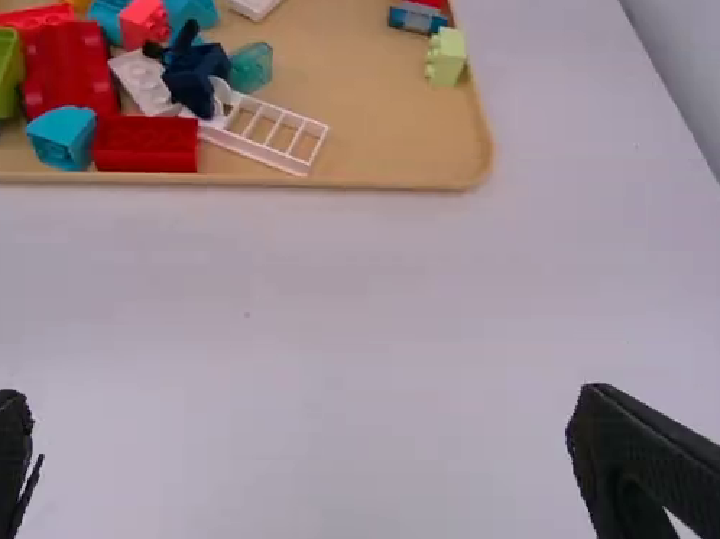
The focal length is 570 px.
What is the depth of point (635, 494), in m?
0.08
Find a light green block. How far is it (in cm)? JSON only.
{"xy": [446, 59], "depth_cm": 42.1}
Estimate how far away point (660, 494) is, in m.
0.07
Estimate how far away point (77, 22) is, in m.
0.41
